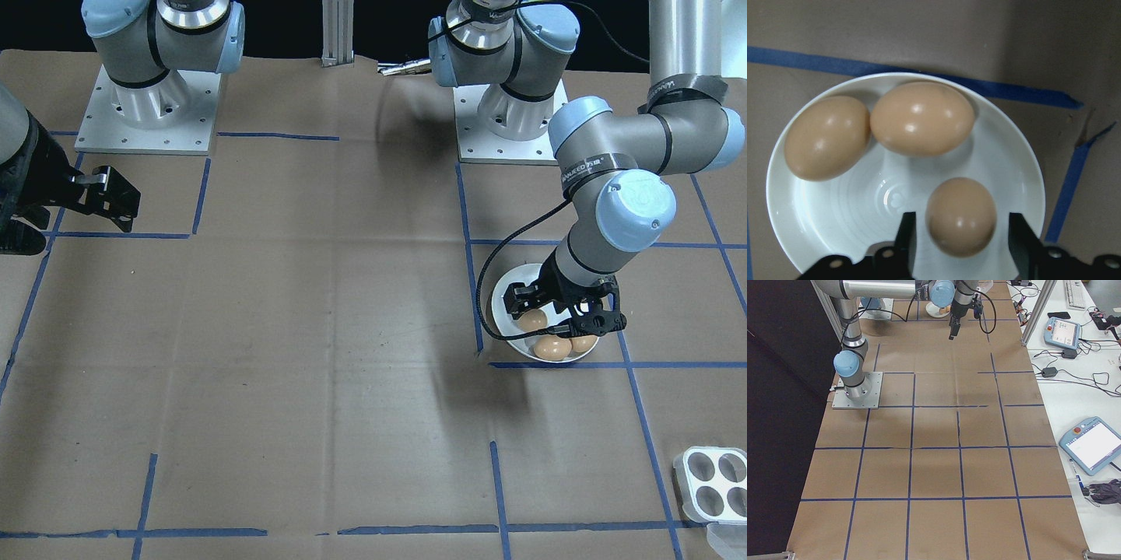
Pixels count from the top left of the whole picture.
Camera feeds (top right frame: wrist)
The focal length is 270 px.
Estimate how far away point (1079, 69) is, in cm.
17.3
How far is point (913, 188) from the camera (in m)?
0.20
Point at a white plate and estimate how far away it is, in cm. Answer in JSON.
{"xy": [864, 204], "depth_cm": 20.4}
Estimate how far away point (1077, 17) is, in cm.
16.4
